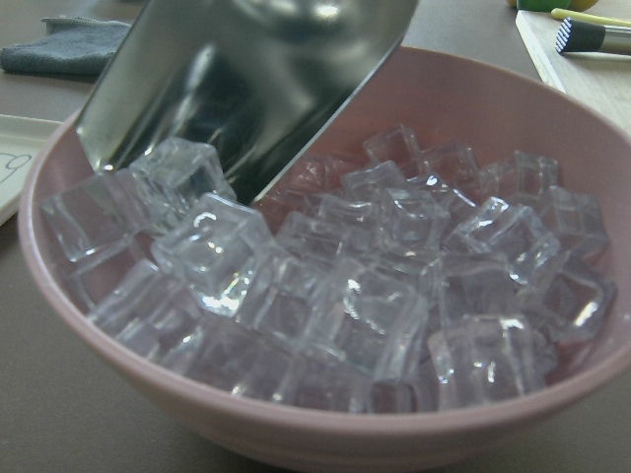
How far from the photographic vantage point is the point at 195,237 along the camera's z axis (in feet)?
0.432

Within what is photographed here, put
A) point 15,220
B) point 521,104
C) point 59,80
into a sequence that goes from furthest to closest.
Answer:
point 59,80 > point 15,220 > point 521,104

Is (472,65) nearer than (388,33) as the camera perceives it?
No

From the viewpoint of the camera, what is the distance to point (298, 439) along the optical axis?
0.099 m

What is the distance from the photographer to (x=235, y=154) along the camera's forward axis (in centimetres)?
17.3

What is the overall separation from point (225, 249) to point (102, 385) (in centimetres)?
10.6

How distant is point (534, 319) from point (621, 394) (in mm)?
104

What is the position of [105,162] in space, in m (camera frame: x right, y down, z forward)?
(-0.077, -0.028, 0.168)

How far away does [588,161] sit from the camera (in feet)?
0.559

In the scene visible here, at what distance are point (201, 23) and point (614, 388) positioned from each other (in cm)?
22.6

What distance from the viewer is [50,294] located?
10.6 cm

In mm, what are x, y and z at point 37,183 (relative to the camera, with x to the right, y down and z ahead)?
(-84, -17, 138)

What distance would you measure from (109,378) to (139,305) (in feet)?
0.315

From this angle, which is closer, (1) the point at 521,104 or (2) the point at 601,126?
(2) the point at 601,126

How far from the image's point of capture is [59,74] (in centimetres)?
43.2

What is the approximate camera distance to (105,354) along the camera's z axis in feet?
0.316

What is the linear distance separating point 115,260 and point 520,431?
0.123 m

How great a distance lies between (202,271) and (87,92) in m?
0.354

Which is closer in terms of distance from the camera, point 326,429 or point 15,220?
point 326,429

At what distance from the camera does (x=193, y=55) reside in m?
0.174

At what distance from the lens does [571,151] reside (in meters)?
0.177

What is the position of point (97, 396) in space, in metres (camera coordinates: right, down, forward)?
(-0.090, 0.065, 0.188)

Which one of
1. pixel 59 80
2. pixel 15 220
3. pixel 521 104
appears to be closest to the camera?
pixel 521 104
